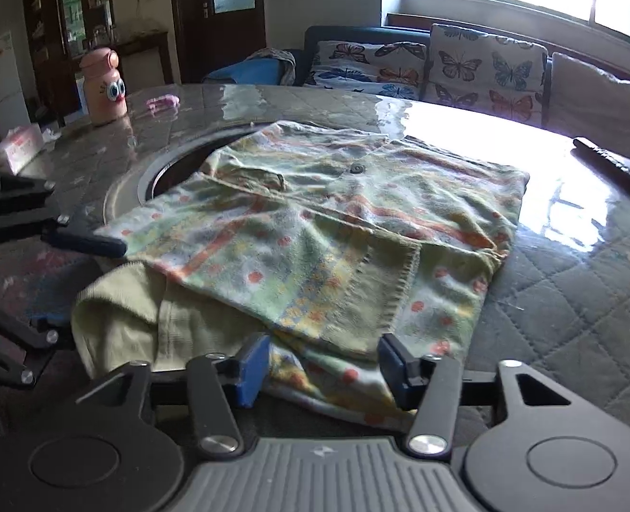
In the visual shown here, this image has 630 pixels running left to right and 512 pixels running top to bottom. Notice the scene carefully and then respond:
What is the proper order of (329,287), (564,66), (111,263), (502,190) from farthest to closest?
(564,66), (502,190), (111,263), (329,287)

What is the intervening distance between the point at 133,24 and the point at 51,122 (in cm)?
211.7

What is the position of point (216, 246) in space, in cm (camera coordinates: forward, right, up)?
(23.2, -6.6, 0.7)

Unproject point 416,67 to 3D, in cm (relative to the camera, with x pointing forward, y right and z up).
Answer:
(153.8, 49.8, 93.8)

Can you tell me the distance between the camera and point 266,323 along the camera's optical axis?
18.6 cm

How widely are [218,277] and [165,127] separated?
0.41 m

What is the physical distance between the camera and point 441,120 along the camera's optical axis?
0.48m

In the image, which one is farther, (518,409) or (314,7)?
(314,7)

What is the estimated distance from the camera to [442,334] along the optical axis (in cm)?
18.2

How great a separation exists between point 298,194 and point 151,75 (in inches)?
116.93

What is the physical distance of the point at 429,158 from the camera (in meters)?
0.36

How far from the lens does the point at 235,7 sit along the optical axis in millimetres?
2235

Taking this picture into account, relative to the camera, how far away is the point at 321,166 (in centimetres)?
36.1

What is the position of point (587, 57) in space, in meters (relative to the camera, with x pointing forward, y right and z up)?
(1.453, 1.692, 1.247)

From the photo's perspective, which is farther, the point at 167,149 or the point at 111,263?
the point at 167,149

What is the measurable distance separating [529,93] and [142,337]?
1775 mm

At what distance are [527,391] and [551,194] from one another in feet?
1.09

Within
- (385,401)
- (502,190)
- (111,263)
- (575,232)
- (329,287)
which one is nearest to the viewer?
(385,401)

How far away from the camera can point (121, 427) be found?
56mm

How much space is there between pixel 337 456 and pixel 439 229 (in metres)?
0.23

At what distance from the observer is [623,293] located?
204 millimetres

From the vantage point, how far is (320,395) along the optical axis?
16.4 cm

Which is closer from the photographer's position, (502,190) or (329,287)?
(329,287)
